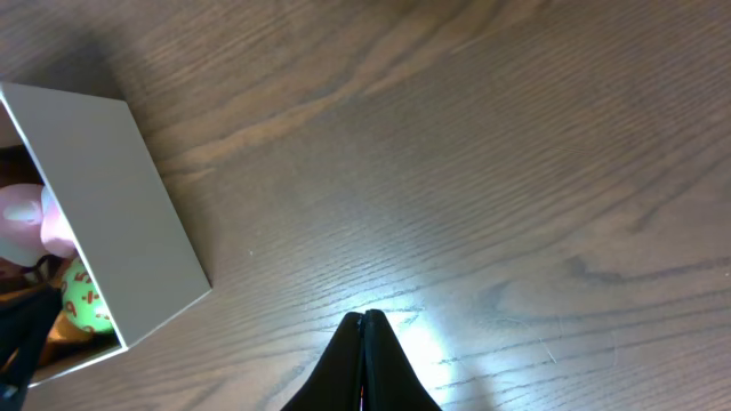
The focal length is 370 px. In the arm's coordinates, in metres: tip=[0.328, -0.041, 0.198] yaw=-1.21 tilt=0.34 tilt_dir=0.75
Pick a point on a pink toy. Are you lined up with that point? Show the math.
Pink toy: at (37, 235)
Where the gripper would land: (398, 218)
Gap right in the picture ≈ -0.275 m
Gap up in the picture ≈ -0.013 m
Picture right, in the arm's axes = (cos(yaw), sin(yaw)) = (cos(-1.21), sin(-1.21)) = (0.353, -0.936)
Picture up, in the arm's axes = (-sin(yaw), cos(yaw)) = (0.936, 0.353)
Move = gap right · picture right + gap up · picture up = -0.275 · (0.353, -0.936) + (-0.013) · (0.936, 0.353) = (-0.109, 0.253) m
Target = tip + move = (0.328, -0.041) + (-0.109, 0.253) = (0.219, 0.212) m
Length of the move = √((-0.109)² + 0.253²) = 0.275 m
Lined up (within 0.02 m)? 0.275 ≥ 0.02, so no
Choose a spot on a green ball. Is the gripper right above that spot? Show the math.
Green ball: at (85, 308)
Where the gripper would land: (398, 218)
Gap right in the picture ≈ -0.224 m
Gap up in the picture ≈ -0.062 m
Picture right, in the arm's axes = (cos(yaw), sin(yaw)) = (cos(-1.21), sin(-1.21)) = (0.353, -0.936)
Picture up, in the arm's axes = (-sin(yaw), cos(yaw)) = (0.936, 0.353)
Move = gap right · picture right + gap up · picture up = -0.224 · (0.353, -0.936) + (-0.062) · (0.936, 0.353) = (-0.137, 0.188) m
Target = tip + move = (0.328, -0.041) + (-0.137, 0.188) = (0.191, 0.147) m
Length of the move = √((-0.137)² + 0.188²) = 0.233 m
Lined up (within 0.02 m)? 0.233 ≥ 0.02, so no
